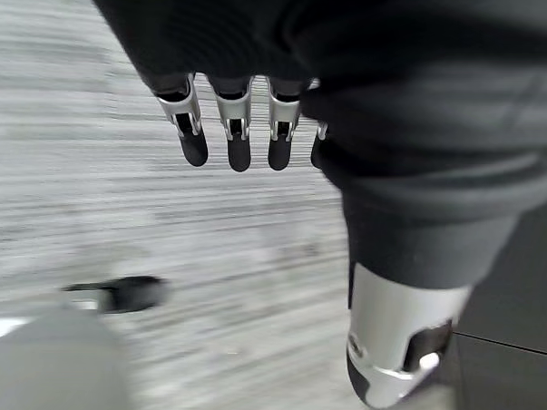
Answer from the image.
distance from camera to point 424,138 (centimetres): 5.8
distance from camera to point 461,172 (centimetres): 6.2
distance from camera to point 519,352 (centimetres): 44.5
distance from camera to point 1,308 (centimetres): 46.6
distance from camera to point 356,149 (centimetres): 7.3
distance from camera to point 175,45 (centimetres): 7.7
